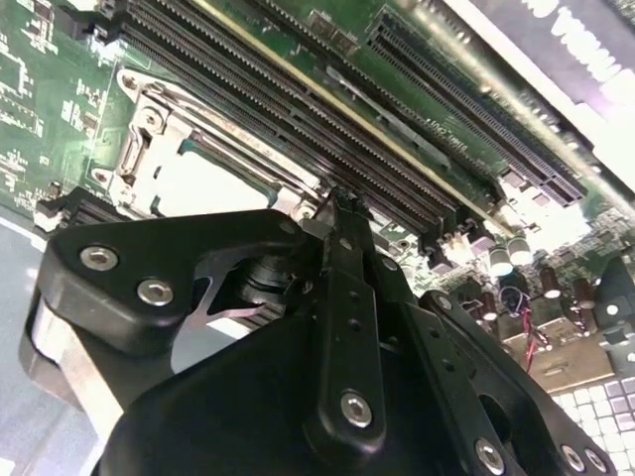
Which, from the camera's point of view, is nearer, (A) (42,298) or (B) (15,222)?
(A) (42,298)

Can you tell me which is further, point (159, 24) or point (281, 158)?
point (281, 158)

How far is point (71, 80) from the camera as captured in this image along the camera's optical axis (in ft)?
0.48

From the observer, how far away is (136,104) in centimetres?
14.3

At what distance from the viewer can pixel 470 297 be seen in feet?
0.59

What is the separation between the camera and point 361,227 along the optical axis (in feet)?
0.44

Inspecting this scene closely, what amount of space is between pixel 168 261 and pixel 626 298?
0.561 ft

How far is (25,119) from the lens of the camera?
0.534 ft

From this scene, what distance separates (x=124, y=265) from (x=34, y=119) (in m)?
0.13

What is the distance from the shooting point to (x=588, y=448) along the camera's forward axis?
0.264ft

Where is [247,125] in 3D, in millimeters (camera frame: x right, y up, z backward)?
(-25, 40, -143)

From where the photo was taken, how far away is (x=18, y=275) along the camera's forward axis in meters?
0.20

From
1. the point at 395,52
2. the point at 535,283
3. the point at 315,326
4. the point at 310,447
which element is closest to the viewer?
the point at 310,447

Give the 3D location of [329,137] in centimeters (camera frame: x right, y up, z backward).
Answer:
(0.5, 3.5, -14.0)

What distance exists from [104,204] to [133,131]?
58 millimetres

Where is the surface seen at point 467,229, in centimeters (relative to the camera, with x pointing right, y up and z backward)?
(5.6, 0.2, -14.4)

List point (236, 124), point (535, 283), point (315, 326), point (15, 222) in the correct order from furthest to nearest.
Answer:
point (15, 222), point (535, 283), point (236, 124), point (315, 326)

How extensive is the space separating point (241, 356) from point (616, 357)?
16.0cm

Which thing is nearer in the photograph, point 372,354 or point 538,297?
point 372,354

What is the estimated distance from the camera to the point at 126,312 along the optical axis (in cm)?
6.5

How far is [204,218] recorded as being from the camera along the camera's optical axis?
9.6cm

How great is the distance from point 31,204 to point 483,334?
8.66 inches
